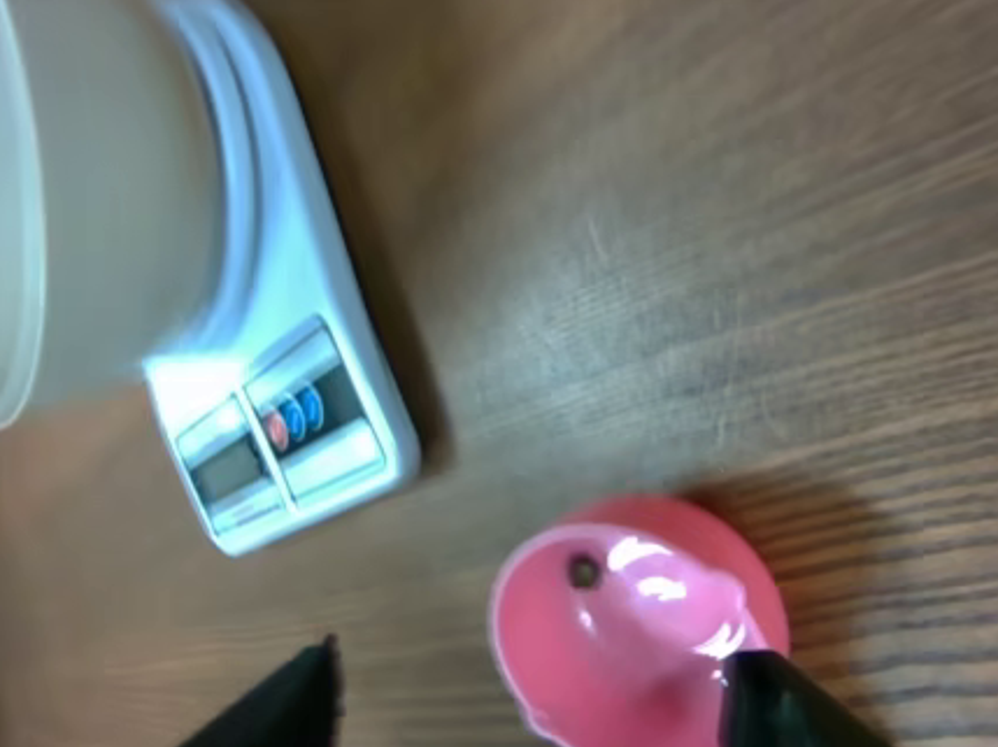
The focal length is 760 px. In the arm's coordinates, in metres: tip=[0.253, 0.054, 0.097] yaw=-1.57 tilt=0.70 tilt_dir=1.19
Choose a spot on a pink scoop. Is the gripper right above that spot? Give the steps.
Pink scoop: at (610, 645)
Spot straight below the gripper: (828, 490)
Offset right in the picture ≈ -0.052 m
Offset up in the picture ≈ -0.052 m
Picture right, in the arm's axes = (cos(yaw), sin(yaw)) = (cos(-1.57), sin(-1.57)) = (0.001, -1.000)
Picture up, in the arm's axes = (-sin(yaw), cos(yaw)) = (1.000, 0.001)
Move = offset right · picture right + offset up · picture up = -0.052 · (0.001, -1.000) + (-0.052) · (1.000, 0.001) = (-0.052, 0.052) m
Goal = tip + move = (0.253, 0.054) + (-0.052, 0.052) = (0.201, 0.106) m
Distance to move = √((-0.052)² + 0.052²) = 0.074 m
Lined up (within 0.02 m)? 0.074 ≥ 0.02, so no
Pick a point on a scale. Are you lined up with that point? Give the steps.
Scale: at (280, 410)
Spot straight below the gripper: (828, 490)
Offset right in the picture ≈ -0.201 m
Offset up in the picture ≈ -0.003 m
Picture right, in the arm's axes = (cos(yaw), sin(yaw)) = (cos(-1.57), sin(-1.57)) = (0.001, -1.000)
Picture up, in the arm's axes = (-sin(yaw), cos(yaw)) = (1.000, 0.001)
Move = offset right · picture right + offset up · picture up = -0.201 · (0.001, -1.000) + (-0.003) · (1.000, 0.001) = (-0.003, 0.201) m
Goal = tip + move = (0.253, 0.054) + (-0.003, 0.201) = (0.250, 0.255) m
Distance to move = √((-0.003)² + 0.201²) = 0.201 m
Lined up (within 0.02 m)? 0.201 ≥ 0.02, so no
